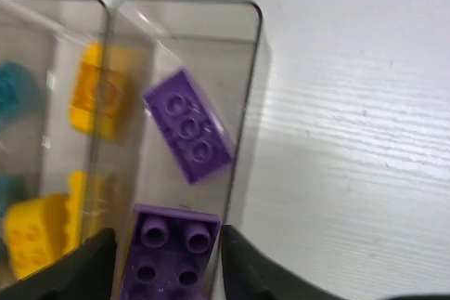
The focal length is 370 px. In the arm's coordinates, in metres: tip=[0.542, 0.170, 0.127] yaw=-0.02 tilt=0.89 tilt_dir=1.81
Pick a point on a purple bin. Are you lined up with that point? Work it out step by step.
Purple bin: pixel (188, 0)
Spot straight below the gripper: (168, 233)
Gap right in the image ≈ 0.001 m
Gap up in the image ≈ 0.107 m
Image right, in the arm's axes = (cos(yaw), sin(yaw)) = (cos(-0.02), sin(-0.02)) = (1.000, -0.020)
Image up, in the arm's axes = (-sin(yaw), cos(yaw)) = (0.020, 1.000)
Move = gap right * image right + gap up * image up = 0.001 * (1.000, -0.020) + 0.107 * (0.020, 1.000) = (0.003, 0.107) m
Target = tip + move = (0.542, 0.170) + (0.003, 0.107) = (0.545, 0.277) m
Length of the move = sqrt(0.003^2 + 0.107^2) = 0.107 m
Lined up (within 0.02 m)? 0.107 >= 0.02, so no
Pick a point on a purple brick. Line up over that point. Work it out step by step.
Purple brick: pixel (165, 281)
Spot straight below the gripper: (168, 233)
Gap right in the image ≈ -0.003 m
Gap up in the image ≈ -0.021 m
Image right, in the arm's axes = (cos(yaw), sin(yaw)) = (cos(-0.02), sin(-0.02)) = (1.000, -0.020)
Image up, in the arm's axes = (-sin(yaw), cos(yaw)) = (0.020, 1.000)
Move = gap right * image right + gap up * image up = -0.003 * (1.000, -0.020) + (-0.021) * (0.020, 1.000) = (-0.003, -0.021) m
Target = tip + move = (0.542, 0.170) + (-0.003, -0.021) = (0.539, 0.149) m
Length of the move = sqrt((-0.003)^2 + (-0.021)^2) = 0.021 m
Lined up already (within 0.02 m)? 0.021 >= 0.02, so no
